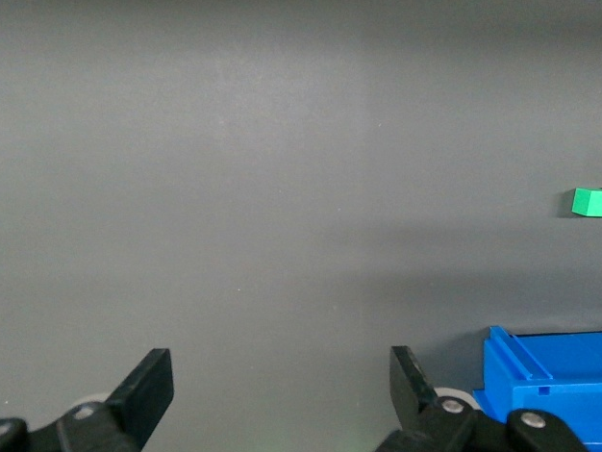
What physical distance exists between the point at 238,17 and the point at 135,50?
0.533 ft

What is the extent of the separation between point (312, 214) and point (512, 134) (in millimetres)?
308

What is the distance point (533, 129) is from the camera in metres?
0.52

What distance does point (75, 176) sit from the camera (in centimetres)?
60.1

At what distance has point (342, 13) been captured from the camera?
51.3 cm

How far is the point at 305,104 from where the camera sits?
0.54 metres

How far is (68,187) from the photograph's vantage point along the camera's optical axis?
60.6 cm

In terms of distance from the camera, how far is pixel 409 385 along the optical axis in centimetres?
12.0

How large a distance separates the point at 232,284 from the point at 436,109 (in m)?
0.41

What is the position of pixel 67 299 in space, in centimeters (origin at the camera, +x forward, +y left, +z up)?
(64.6, 40.6, -12.8)

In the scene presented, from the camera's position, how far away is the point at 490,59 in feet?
1.66

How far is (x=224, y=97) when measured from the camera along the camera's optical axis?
55.4 centimetres

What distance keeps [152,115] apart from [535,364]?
64.3 centimetres

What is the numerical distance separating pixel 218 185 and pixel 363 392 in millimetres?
420

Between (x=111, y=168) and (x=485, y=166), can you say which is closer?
(x=485, y=166)

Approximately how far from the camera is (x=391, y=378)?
0.15m

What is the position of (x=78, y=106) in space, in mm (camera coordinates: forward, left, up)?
(578, 344, 185)

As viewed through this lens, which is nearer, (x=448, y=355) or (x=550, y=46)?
(x=550, y=46)

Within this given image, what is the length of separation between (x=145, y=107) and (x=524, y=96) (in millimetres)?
549

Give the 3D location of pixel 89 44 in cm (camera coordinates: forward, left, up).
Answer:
(55.6, 31.3, 26.9)

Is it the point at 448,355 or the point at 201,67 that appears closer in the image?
the point at 201,67
